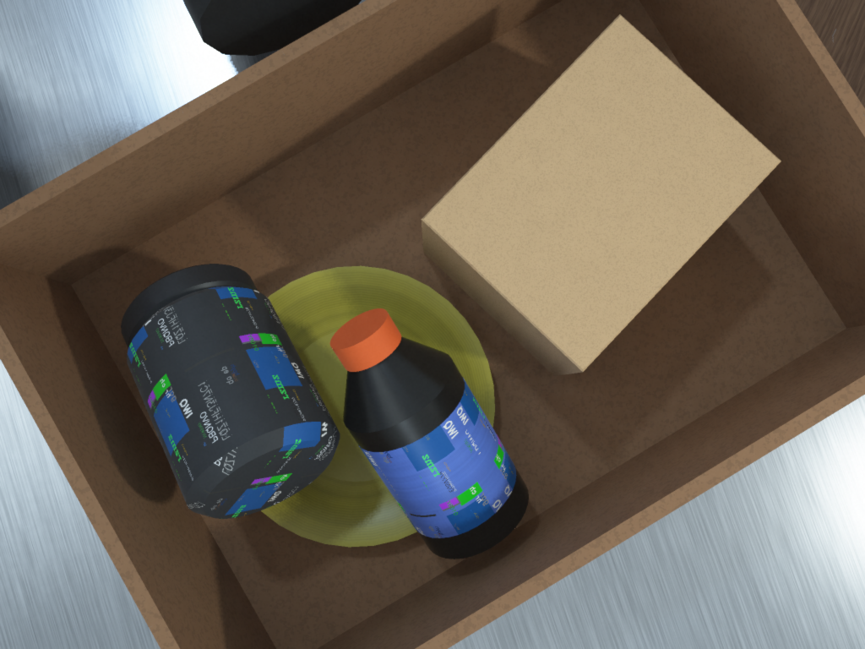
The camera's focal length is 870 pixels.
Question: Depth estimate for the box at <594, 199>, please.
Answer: About 40.0 centimetres.

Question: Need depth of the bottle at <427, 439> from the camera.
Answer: About 38.7 centimetres.

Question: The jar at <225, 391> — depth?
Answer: About 38.3 centimetres.

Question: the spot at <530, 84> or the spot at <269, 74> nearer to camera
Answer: The spot at <269, 74>.

